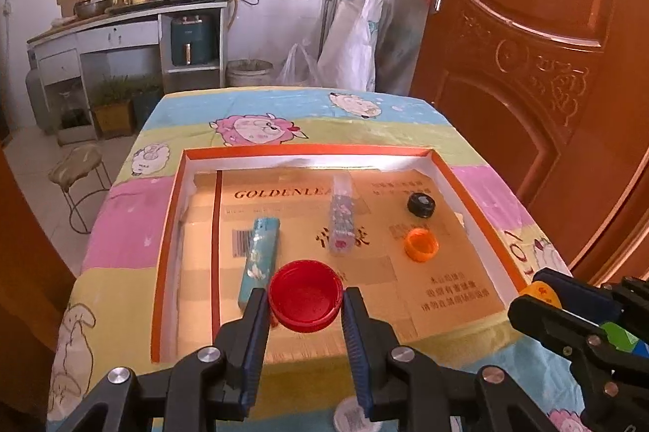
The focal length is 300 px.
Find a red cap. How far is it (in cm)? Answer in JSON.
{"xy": [305, 291], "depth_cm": 12.4}
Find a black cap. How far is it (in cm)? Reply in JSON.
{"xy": [421, 204], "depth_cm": 29.7}
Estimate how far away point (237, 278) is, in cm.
23.1
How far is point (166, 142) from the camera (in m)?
0.37
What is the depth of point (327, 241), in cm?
26.5
